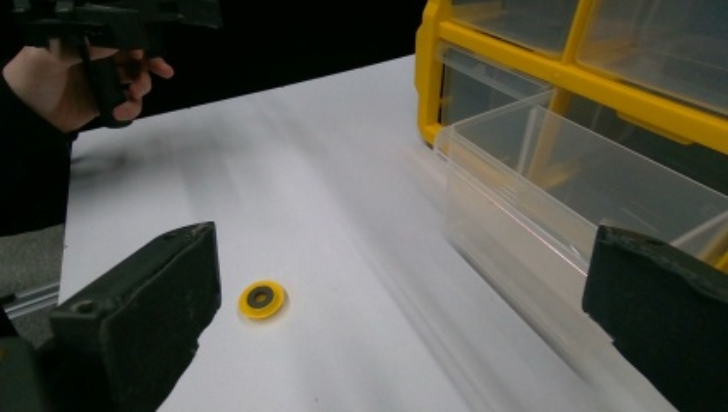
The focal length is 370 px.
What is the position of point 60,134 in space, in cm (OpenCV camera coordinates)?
(-26.4, -6.2, 32.3)

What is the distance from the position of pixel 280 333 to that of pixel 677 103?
0.253 metres

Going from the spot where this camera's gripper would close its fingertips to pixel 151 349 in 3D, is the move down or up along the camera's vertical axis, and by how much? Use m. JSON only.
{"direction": "down", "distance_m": 0.019}

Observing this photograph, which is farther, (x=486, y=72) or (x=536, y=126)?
(x=486, y=72)

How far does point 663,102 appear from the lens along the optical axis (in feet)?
0.630

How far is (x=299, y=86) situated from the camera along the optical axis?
52.7 centimetres

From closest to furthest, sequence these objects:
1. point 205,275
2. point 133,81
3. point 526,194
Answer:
1. point 205,275
2. point 526,194
3. point 133,81

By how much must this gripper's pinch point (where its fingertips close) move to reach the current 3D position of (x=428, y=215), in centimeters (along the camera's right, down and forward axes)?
(4.5, 0.1, 19.8)

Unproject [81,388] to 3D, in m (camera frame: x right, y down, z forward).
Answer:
(-0.042, 0.027, 0.056)

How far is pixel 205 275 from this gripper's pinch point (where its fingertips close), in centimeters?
5.4

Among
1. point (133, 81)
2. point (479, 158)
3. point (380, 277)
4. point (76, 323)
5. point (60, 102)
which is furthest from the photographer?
point (133, 81)

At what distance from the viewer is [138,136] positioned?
438 mm

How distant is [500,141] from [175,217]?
0.270 metres

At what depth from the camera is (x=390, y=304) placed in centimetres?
24.6

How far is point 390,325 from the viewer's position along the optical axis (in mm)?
235

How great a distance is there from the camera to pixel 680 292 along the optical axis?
6.2 centimetres

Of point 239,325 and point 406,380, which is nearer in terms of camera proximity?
point 406,380

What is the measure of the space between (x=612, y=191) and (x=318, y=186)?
0.750 ft

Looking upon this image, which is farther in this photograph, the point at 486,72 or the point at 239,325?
the point at 486,72

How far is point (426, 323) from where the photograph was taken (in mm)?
234

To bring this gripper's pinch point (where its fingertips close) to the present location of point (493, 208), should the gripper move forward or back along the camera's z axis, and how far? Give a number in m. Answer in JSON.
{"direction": "forward", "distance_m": 0.093}

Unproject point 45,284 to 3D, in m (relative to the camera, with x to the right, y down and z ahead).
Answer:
(-0.947, 0.234, 1.103)

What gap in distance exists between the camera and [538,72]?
245mm

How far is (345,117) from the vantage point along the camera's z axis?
44.9 centimetres

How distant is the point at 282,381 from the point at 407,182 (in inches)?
7.92

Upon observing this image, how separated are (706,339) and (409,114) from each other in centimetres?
41.0

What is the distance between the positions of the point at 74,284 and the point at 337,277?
19.3 cm
